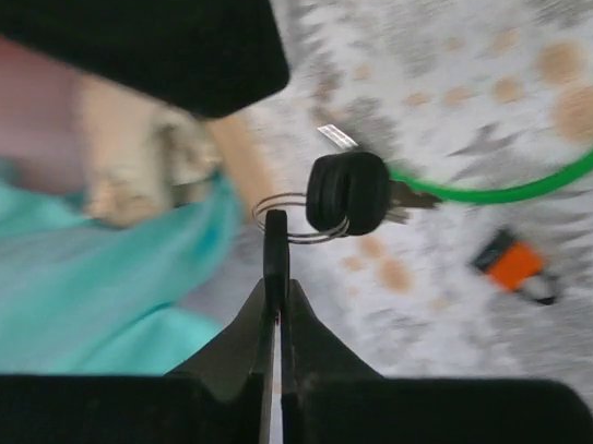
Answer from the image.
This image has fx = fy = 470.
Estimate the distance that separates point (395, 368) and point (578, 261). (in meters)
0.252 m

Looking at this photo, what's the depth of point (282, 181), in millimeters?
568 mm

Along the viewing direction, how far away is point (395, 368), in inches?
21.8 in

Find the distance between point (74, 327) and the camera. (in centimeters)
39.6 cm

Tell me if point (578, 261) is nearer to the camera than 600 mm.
yes

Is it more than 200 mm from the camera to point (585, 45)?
yes

